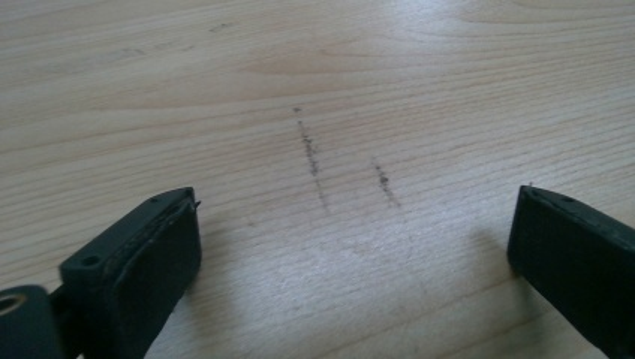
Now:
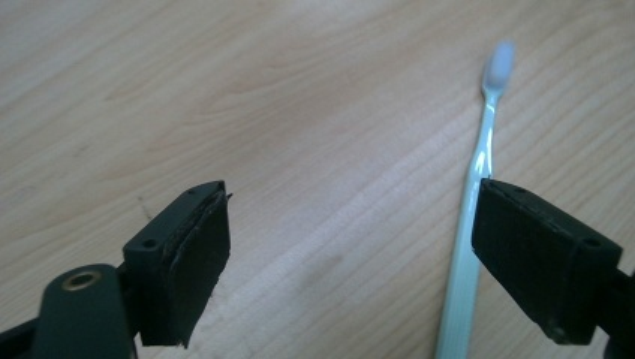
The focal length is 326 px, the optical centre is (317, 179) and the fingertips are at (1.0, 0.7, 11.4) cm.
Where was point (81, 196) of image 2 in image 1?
[206, 82]
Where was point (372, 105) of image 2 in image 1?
out of view
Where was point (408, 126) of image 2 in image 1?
out of view
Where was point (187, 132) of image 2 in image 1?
[383, 46]
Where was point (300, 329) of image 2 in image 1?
out of view
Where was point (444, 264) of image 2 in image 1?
out of view
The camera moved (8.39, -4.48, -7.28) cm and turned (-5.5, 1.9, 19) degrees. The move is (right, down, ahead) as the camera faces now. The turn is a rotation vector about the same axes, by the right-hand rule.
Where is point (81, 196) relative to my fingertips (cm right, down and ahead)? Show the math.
Same point in image 1: (206, 82)
Lens distortion: small
Without the rotation = (206, 82) rotated by (5.5, -1.9, -19) degrees = (159, 92)
Shift in y = 92 - 196 = -104 px
Pixels from centre = 92 - 179 = -87 px
Depth = (focal length · move down - pixels from centre · move ahead) / shift = (326 · (-4.48) - (-87) · (-7.28)) / (-104) = (-1460.48 - 633.36) / (-104) = -2093.84 / (-104) = 20.1 cm
Right of the camera ≈ -14.7 cm
Down from the camera ≈ 1.1 cm
Offset = (right, down, depth) - fingertips = (-14.7, 1.1, 20.1) - (1.0, 0.7, 11.4) = (-15.7, 0.4, 8.7) cm
Between the fingers? no
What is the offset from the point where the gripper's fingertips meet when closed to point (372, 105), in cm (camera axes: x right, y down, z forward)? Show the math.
Same point in image 1: out of view, so can't triangulate
Depth by eye ≈ 19.4 cm
Right of the camera = (x - centre x) · depth / focal length = (372 - 317) · 19.4 / 326 = 3.3 cm
Down from the camera = (y - centre y) · depth / focal length = (105 - 179) · 19.4 / 326 = -4.4 cm
Offset = (right, down, depth) - fingertips = (3.3, -4.4, 19.4) - (1.0, 0.7, 11.4) = (2.3, -5.1, 8.0) cm
Between the fingers? no
